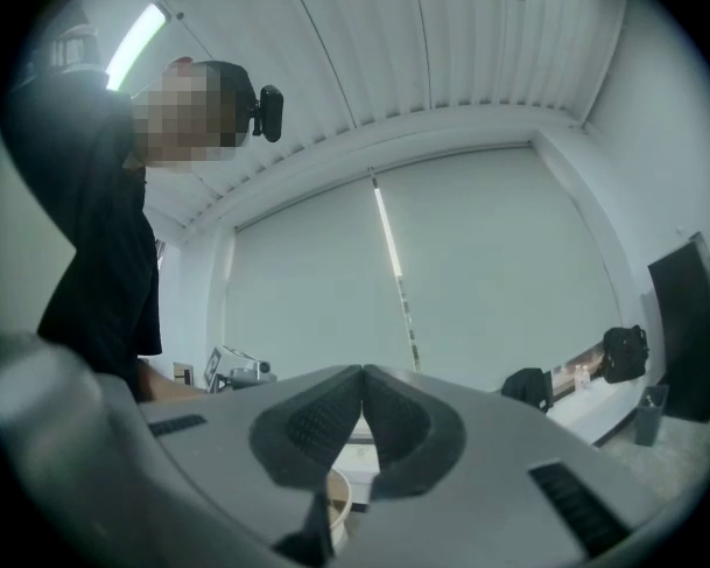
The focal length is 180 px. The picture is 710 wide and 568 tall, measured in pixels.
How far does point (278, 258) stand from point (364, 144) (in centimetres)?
131.9

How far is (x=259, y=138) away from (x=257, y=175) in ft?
1.448

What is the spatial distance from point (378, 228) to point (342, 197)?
51.5cm

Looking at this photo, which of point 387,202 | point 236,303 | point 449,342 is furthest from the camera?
point 236,303

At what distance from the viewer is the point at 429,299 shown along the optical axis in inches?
42.15

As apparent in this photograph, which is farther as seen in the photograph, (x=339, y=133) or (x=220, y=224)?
(x=220, y=224)

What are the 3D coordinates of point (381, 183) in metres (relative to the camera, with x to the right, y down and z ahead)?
(0.236, -0.899, 1.439)

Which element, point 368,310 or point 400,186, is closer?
point 368,310

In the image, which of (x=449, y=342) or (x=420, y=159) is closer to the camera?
(x=449, y=342)

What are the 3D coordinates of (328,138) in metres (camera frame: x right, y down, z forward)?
(-0.272, -1.403, 1.400)

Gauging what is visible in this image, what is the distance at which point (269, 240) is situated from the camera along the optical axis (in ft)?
5.483

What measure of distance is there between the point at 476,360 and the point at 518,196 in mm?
1331

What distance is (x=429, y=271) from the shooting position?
1117 millimetres

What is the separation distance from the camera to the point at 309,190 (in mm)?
1663

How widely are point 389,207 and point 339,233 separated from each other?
0.466 meters

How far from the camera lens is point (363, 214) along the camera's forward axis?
4.605 feet

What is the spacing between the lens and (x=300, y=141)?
1.390m

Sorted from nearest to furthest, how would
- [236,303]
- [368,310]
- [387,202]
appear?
[368,310] < [387,202] < [236,303]

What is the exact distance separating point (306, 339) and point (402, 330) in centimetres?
69.2

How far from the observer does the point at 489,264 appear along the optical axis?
998 mm

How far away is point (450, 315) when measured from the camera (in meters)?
1.004

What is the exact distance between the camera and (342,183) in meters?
1.576

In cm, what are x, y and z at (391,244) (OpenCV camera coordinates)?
(26.3, -28.9, 125.3)
